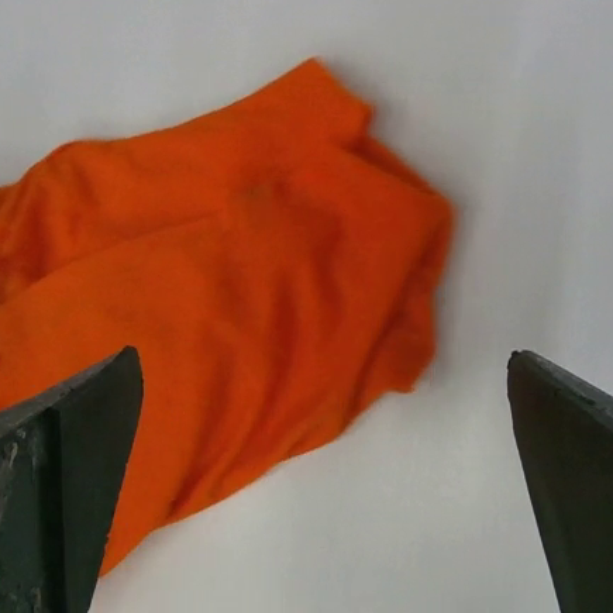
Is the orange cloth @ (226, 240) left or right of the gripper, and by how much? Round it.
5 cm left
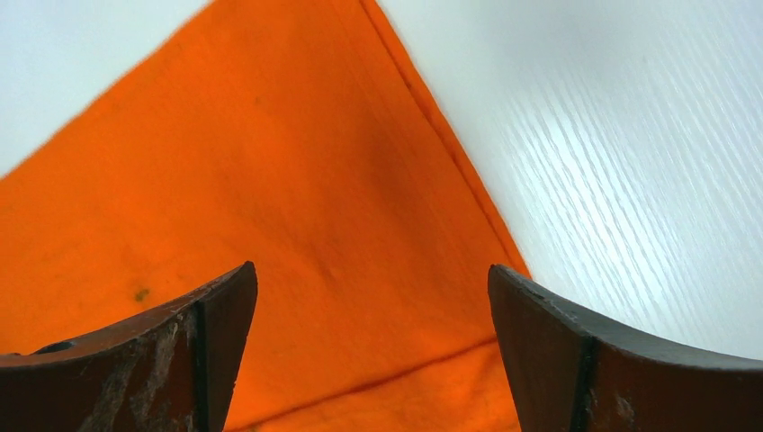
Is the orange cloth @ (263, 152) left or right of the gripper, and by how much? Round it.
6 cm left
